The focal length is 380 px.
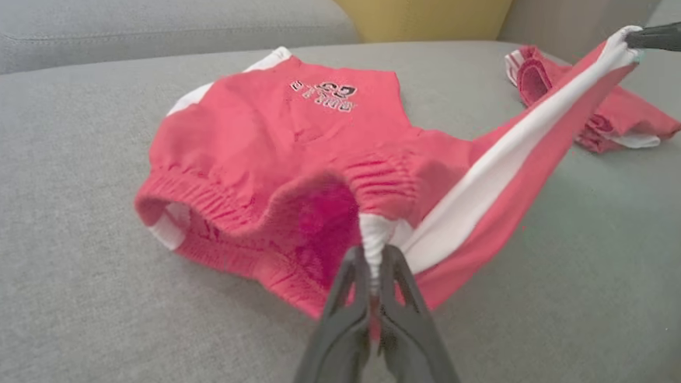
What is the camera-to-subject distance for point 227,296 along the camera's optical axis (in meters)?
0.209

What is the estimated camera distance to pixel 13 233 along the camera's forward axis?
0.218 meters

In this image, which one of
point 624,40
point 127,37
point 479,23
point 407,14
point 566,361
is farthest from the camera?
point 479,23

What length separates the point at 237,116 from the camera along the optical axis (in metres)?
0.279

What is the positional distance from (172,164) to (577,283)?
281mm

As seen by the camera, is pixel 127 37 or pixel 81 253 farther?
pixel 127 37

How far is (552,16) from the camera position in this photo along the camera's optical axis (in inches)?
29.98

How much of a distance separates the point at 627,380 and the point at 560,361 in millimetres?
59

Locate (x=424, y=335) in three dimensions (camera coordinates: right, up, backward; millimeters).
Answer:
(17, -29, -73)

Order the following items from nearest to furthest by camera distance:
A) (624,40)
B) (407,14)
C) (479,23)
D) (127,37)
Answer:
(624,40) → (127,37) → (407,14) → (479,23)

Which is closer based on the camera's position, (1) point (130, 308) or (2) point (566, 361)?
(1) point (130, 308)

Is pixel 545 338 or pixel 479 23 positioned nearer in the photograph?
pixel 545 338

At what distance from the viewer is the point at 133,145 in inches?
11.23

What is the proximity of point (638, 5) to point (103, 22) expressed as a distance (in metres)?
0.956

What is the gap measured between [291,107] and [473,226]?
22.3cm

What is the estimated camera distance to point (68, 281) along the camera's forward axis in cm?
20.2

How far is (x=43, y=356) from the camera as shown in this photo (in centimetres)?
17.5

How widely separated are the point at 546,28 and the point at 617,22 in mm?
135

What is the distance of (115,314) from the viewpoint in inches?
7.61

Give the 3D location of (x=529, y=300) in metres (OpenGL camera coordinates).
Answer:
(0.130, -0.075, -0.246)

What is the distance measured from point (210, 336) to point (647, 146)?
0.515m

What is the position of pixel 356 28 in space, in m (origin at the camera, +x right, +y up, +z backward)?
(0.032, 0.313, -0.756)

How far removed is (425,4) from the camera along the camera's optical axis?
0.690 m
